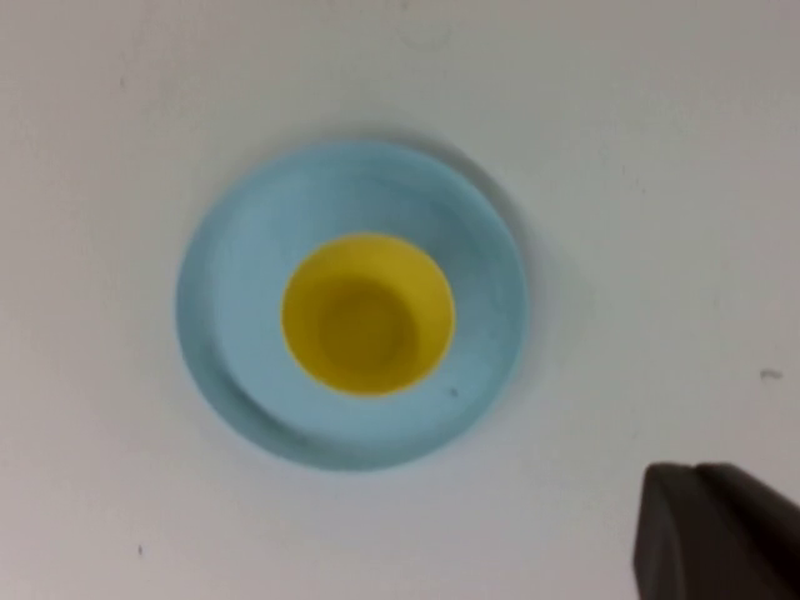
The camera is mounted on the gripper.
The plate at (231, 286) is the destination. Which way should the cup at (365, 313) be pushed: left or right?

left

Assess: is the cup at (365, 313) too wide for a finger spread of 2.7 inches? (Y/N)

Y

